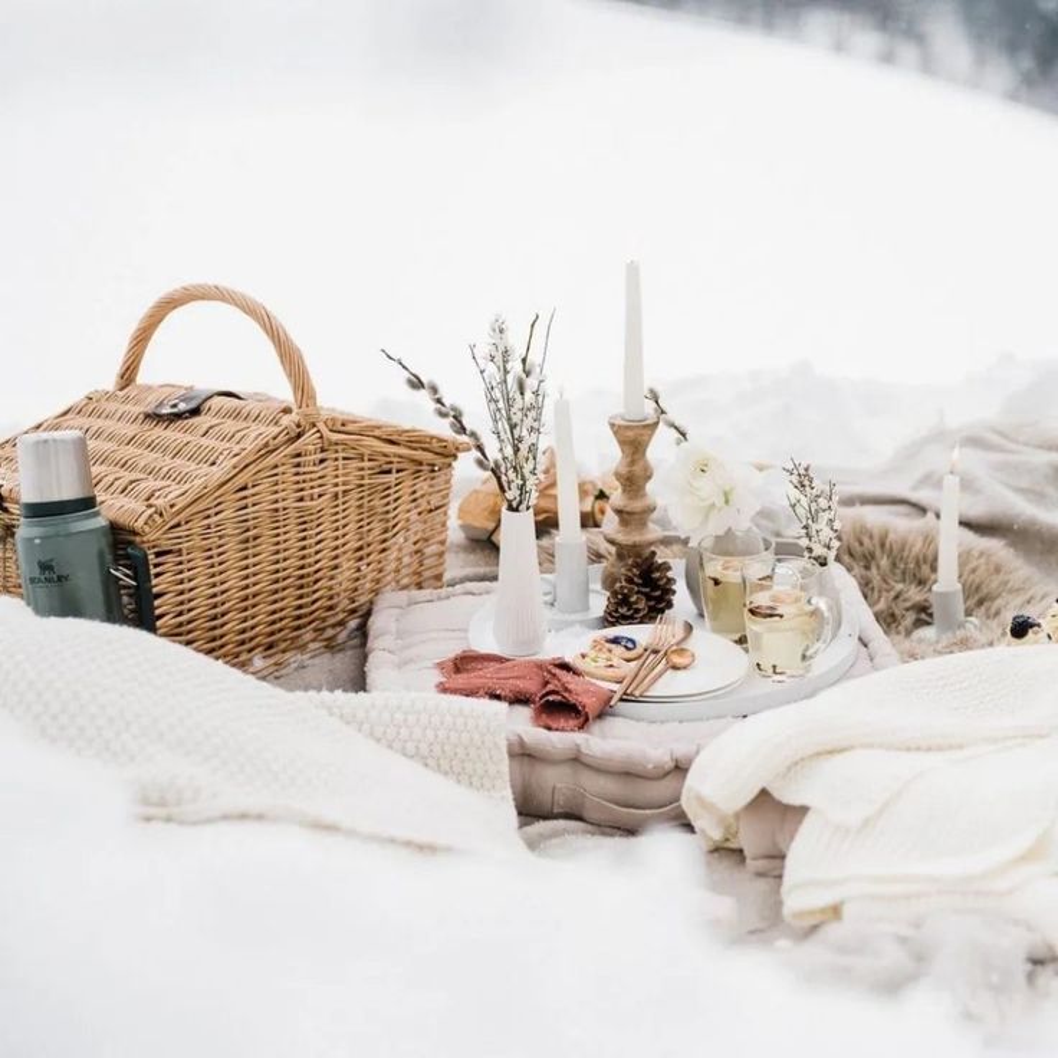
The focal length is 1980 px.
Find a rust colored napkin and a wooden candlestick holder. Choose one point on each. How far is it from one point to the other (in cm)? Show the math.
Rust colored napkin: pixel (528, 686), depth ≈ 220.7 cm
Wooden candlestick holder: pixel (631, 498), depth ≈ 252.8 cm
Offset across the image ≈ 25.3 cm
Depth offset = 252.8 - 220.7 = 32.1 cm
Total distance = √(offset across the image² + depth offset²) = √(25.3² + 32.1²) = 40.9 cm
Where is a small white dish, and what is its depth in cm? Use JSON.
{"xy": [693, 679], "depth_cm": 223.3}
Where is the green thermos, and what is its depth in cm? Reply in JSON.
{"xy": [63, 531], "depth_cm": 223.6}
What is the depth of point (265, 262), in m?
3.782
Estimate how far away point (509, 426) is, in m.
2.325
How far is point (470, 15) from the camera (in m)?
3.784
